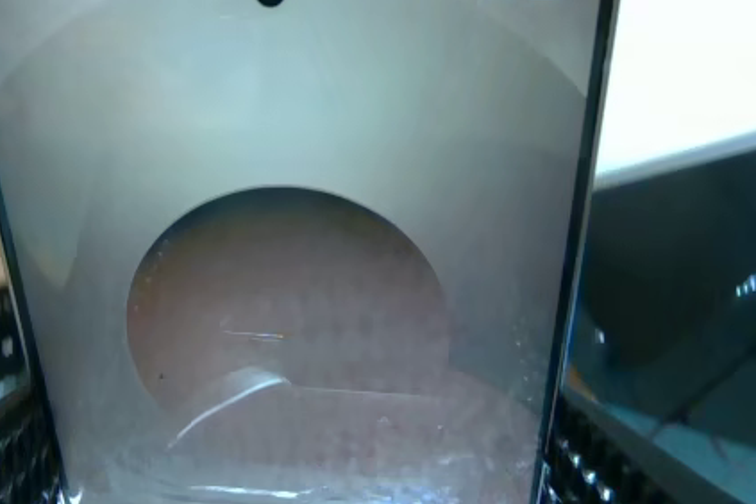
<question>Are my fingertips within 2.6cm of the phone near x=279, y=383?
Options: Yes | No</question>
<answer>Yes</answer>
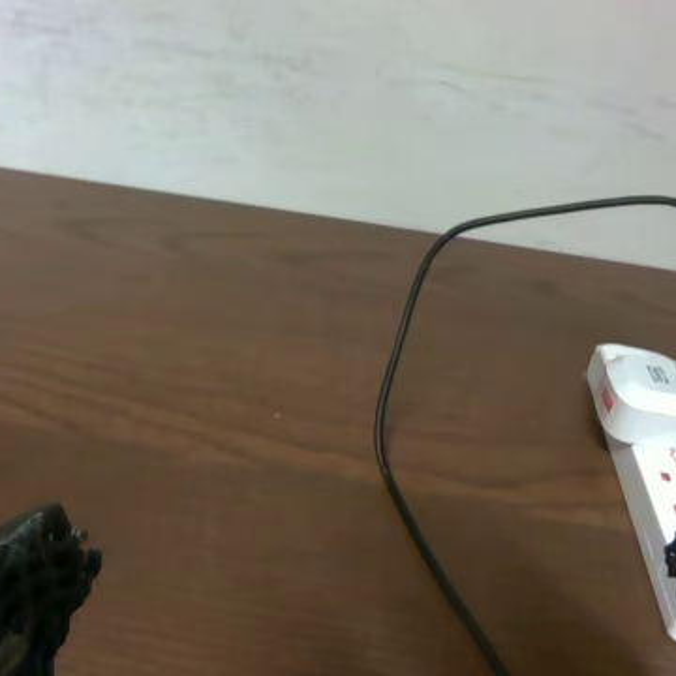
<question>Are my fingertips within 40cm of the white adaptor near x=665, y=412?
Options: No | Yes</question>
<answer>Yes</answer>
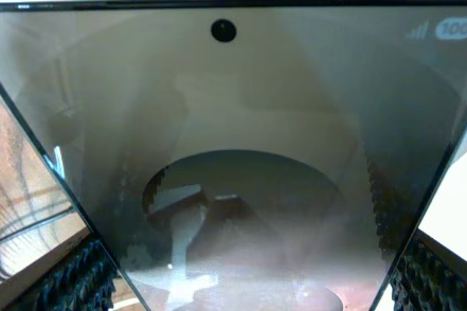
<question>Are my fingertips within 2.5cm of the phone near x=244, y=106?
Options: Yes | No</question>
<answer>No</answer>
